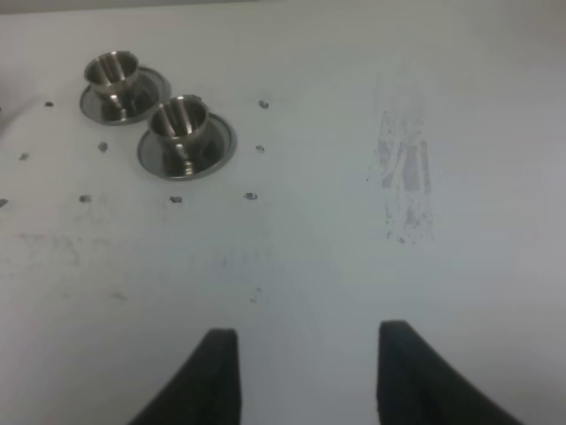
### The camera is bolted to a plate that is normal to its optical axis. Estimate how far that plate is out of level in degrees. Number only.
40

